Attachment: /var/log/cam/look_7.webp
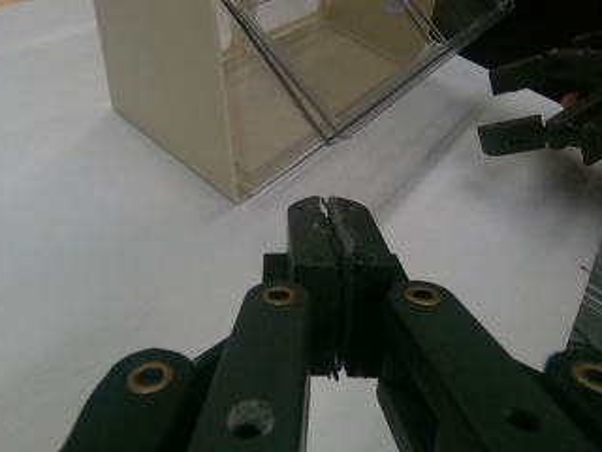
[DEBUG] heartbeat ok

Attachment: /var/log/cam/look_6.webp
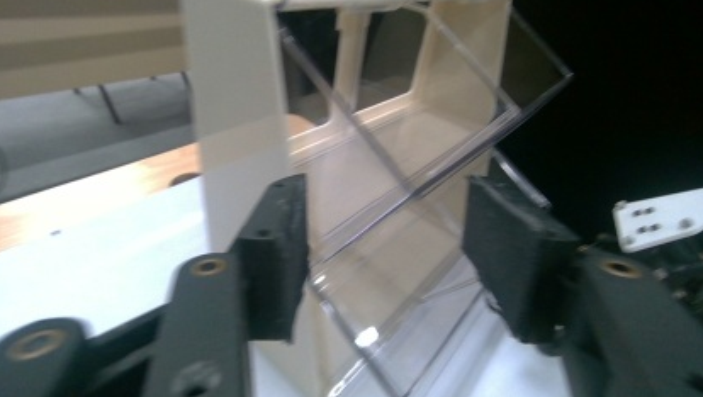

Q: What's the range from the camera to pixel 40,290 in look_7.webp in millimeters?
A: about 198 millimetres
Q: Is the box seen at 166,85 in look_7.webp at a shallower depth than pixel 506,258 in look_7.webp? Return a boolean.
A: true
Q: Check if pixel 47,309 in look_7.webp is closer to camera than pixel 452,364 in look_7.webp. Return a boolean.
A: false
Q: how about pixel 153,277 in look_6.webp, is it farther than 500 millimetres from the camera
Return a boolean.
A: false
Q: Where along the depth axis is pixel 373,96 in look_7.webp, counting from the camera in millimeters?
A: about 221 millimetres
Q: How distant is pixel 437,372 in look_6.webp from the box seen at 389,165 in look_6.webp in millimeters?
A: about 235 millimetres
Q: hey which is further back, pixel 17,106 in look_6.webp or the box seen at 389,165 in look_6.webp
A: pixel 17,106 in look_6.webp
